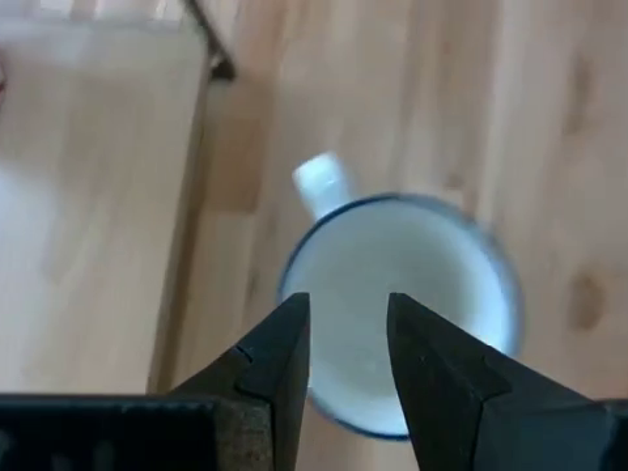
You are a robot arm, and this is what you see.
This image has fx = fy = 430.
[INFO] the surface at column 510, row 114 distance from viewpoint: 25.3 cm
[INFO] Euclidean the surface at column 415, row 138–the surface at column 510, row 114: 5.8 cm
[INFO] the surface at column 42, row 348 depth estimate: 22.5 cm
